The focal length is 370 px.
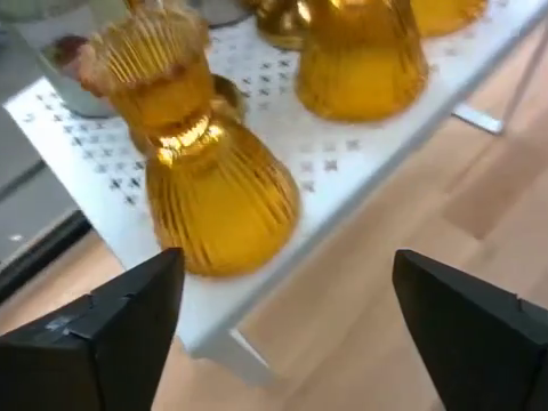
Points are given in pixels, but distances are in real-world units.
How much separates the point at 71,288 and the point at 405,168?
1.119ft

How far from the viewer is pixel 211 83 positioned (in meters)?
0.134

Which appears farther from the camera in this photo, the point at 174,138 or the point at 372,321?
the point at 372,321

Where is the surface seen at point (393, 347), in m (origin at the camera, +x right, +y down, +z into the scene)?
(0.089, 0.106, 0.278)

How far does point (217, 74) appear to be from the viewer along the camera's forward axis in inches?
8.76

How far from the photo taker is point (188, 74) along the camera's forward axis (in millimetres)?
119

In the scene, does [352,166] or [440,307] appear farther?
[352,166]

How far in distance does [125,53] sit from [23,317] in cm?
33.3

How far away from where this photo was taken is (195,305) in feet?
0.501

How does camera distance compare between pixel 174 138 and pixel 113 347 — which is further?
pixel 174 138

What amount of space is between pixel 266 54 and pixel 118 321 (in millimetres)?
201

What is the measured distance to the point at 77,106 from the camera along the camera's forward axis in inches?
8.51

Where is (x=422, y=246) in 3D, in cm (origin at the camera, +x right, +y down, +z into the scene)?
(12.5, 3.4, 31.5)

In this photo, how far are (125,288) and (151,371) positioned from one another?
0.021 metres

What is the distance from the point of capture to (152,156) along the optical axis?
14.2cm

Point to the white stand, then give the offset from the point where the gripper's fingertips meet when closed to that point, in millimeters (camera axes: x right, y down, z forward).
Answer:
(369,154), offset (40, -44, 68)

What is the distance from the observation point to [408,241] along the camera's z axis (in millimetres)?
319

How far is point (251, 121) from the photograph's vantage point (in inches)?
7.92
